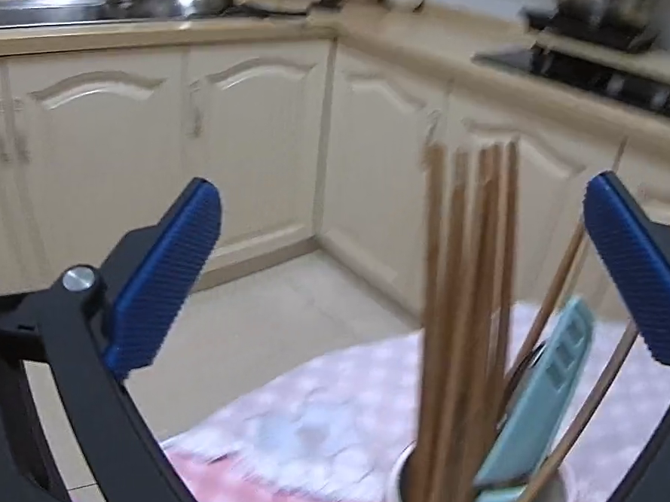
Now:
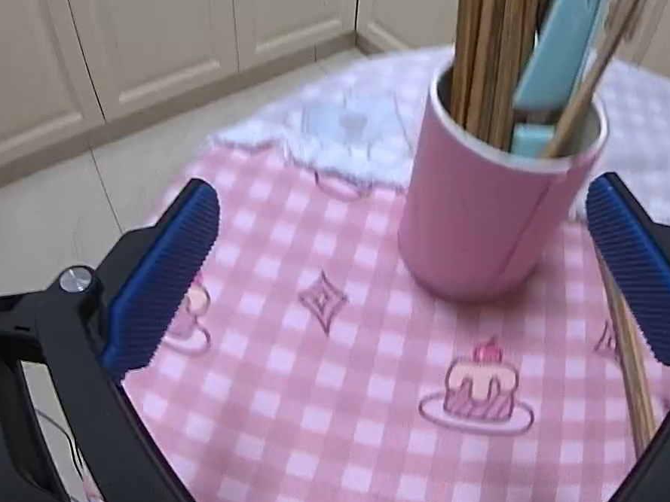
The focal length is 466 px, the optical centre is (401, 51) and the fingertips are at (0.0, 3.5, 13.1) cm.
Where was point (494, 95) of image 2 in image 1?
[456, 475]
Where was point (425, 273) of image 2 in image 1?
out of view
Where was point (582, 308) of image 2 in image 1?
out of view
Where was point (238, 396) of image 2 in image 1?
out of view
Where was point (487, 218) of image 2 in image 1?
out of view
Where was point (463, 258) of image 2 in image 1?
out of view
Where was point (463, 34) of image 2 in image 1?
[425, 413]
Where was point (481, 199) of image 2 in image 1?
out of view
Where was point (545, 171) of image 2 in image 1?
out of view
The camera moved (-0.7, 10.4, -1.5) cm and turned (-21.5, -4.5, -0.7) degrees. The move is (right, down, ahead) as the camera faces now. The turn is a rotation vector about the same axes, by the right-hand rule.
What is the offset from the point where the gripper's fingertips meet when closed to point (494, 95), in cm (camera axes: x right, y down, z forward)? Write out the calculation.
Same point in image 1: (456, 475)
Lens distortion: too large to triangulate
Depth ≈ 21.5 cm
Right of the camera = (x − centre x) × depth / focal length = (494 − 401) × 21.5 / 466 = 4.3 cm
Down from the camera = (y − centre y) × depth / focal length = (95 − 51) × 21.5 / 466 = 2.0 cm
From the fingertips = (right, down, depth) − fingertips = (4.3, 2.0, 21.5) − (0.0, 3.5, 13.1) = (4.3, -1.5, 8.4) cm
Between the fingers? no
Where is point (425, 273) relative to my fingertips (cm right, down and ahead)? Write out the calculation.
Same point in image 1: out of view, so can't triangulate
Depth ≈ 22.1 cm
Right of the camera ≈ 1.2 cm
Down from the camera ≈ 11.5 cm
From the fingertips = (right, down, depth) − fingertips = (1.2, 11.5, 22.1) − (0.0, 3.5, 13.1) = (1.2, 8.0, 9.0) cm
Between the fingers? no
